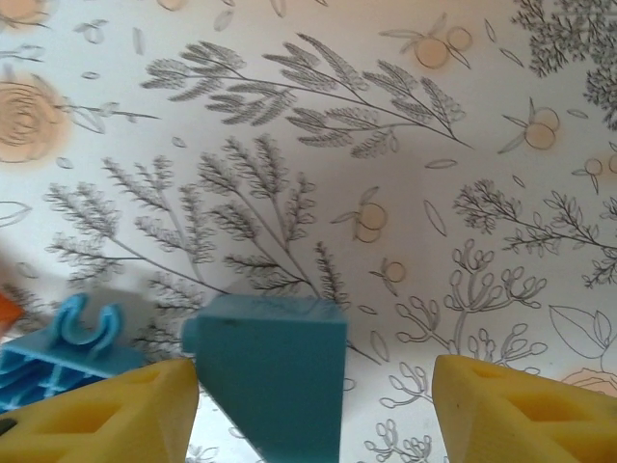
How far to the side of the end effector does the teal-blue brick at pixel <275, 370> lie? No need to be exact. left 1 cm
